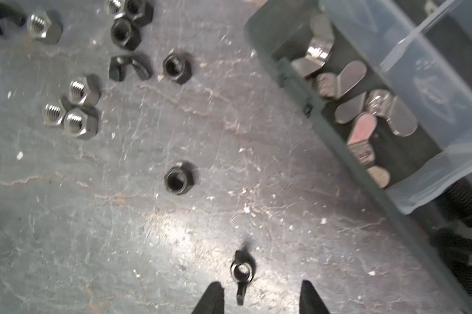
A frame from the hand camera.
How wide do my fingers need to spread to hold the large silver nut located at (84, 91)? Use a full sentence. The real-world width of the large silver nut located at (84, 91) is close to 2.7 cm.
how far away is the large silver nut located at (84, 91) from the small silver nut located at (43, 27)
Use a full sentence. The vector from the small silver nut located at (43, 27) to the large silver nut located at (84, 91) has a length of 7.6 cm.
